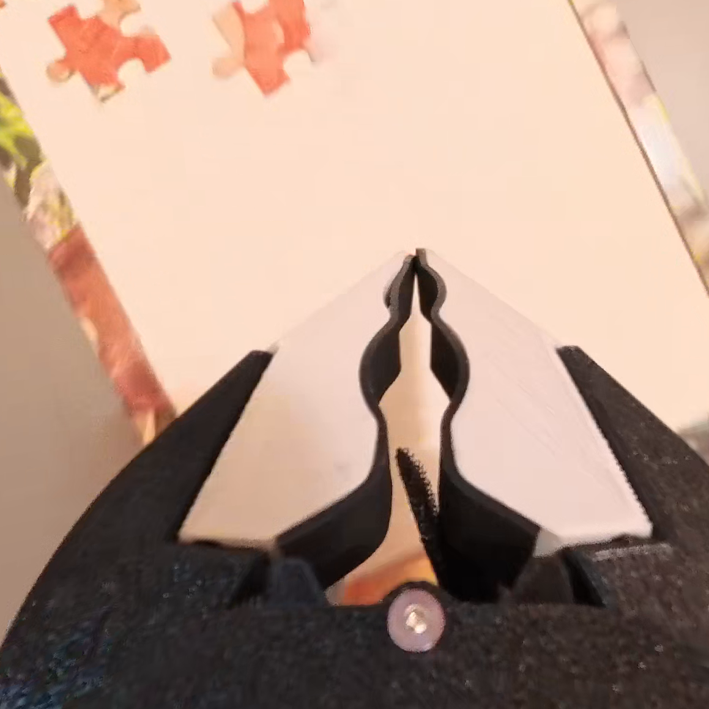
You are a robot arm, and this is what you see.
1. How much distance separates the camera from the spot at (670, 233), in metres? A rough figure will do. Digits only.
0.15
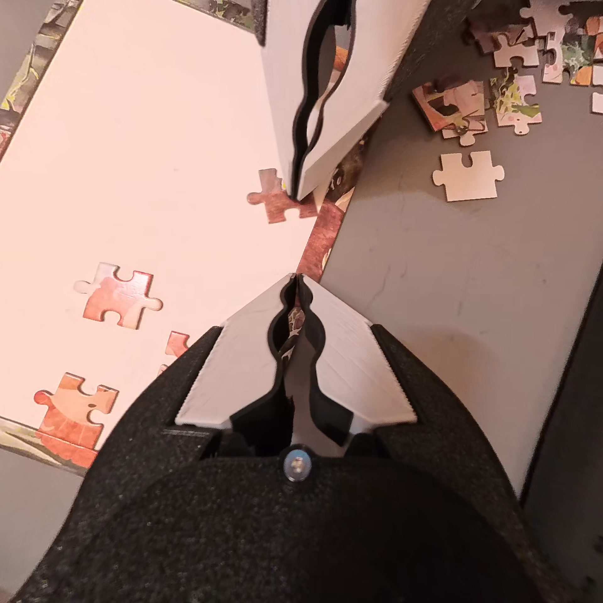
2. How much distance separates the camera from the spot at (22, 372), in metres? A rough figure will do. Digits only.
0.14
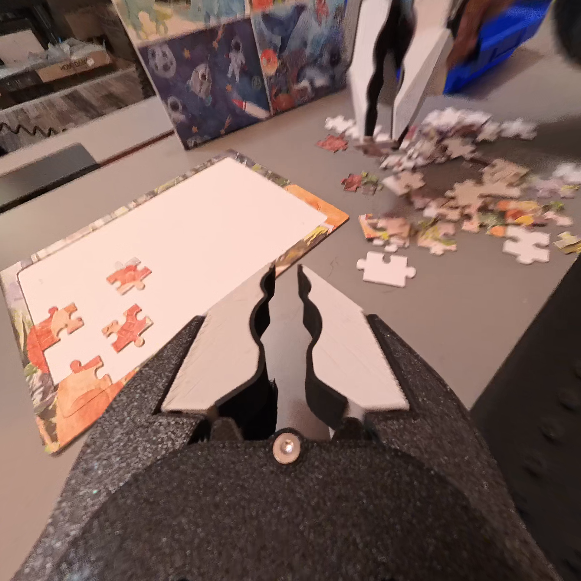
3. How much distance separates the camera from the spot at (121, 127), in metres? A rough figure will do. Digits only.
0.42
